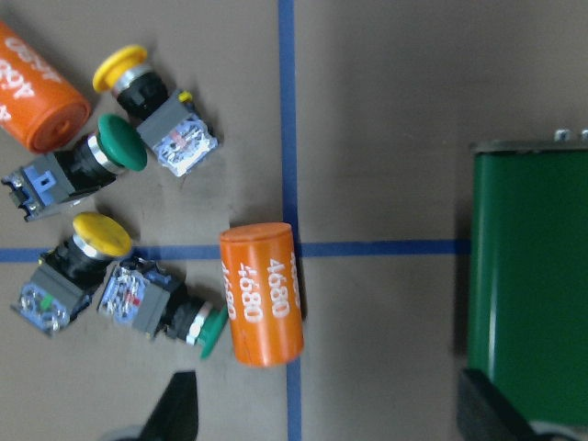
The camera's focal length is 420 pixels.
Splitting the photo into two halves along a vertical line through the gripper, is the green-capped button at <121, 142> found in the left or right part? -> left
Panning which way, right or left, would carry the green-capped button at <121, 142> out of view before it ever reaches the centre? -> right
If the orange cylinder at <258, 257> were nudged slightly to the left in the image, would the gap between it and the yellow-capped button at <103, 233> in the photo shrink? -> yes
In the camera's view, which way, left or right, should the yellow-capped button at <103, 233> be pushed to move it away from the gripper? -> left
